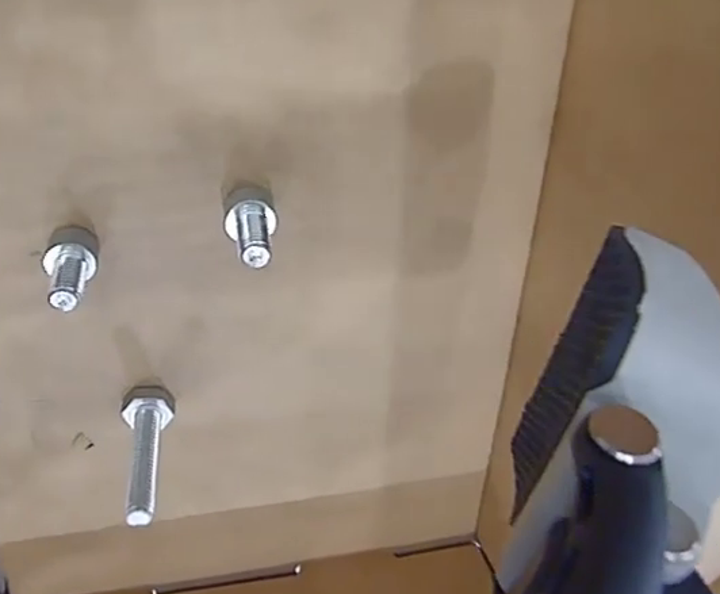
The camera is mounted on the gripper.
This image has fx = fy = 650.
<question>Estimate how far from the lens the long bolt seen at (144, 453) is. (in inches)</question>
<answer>Its depth is about 6.9 in.</answer>
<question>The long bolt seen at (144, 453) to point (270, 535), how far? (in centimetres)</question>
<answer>The distance is about 8.4 cm.</answer>
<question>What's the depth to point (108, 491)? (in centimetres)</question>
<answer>Close to 20.9 cm.</answer>
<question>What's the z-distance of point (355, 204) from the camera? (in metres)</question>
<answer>Its depth is about 0.162 m.</answer>
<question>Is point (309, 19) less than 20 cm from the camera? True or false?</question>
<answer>true</answer>
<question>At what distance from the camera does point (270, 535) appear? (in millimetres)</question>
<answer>Point (270, 535) sits about 241 mm away.</answer>
